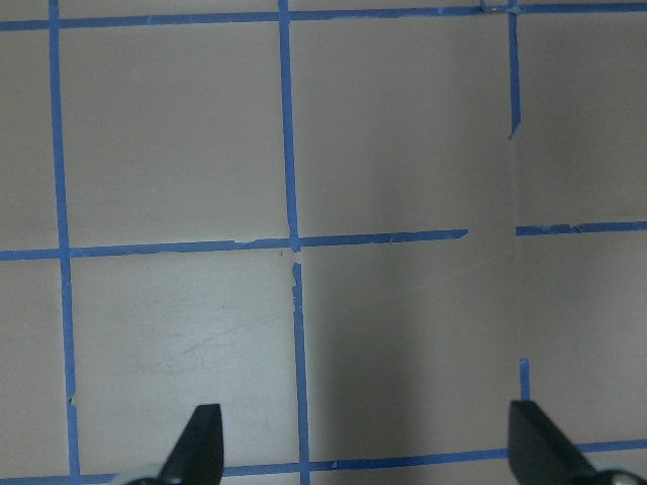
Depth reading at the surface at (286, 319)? 0.494 m
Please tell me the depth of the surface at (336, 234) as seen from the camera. 0.495 m
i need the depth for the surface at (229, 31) 0.489 m
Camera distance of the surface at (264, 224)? 0.492 m
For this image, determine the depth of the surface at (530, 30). 0.499 m
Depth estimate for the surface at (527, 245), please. 0.501 m
